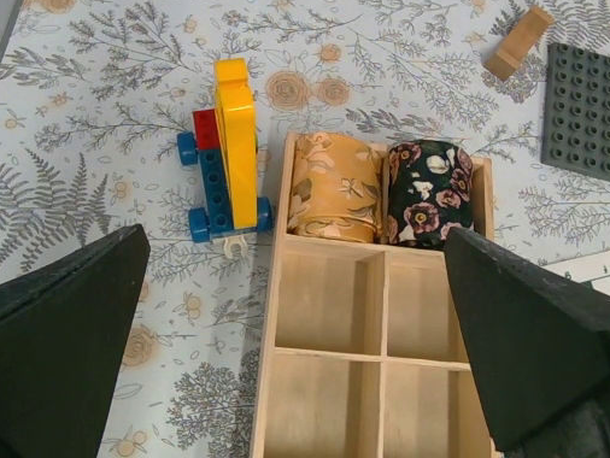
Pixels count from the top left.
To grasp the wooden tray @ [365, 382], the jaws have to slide right.
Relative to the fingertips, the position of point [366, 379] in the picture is lower.
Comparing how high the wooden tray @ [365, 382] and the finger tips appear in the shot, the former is lower.
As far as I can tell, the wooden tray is 37.1 cm from the camera.
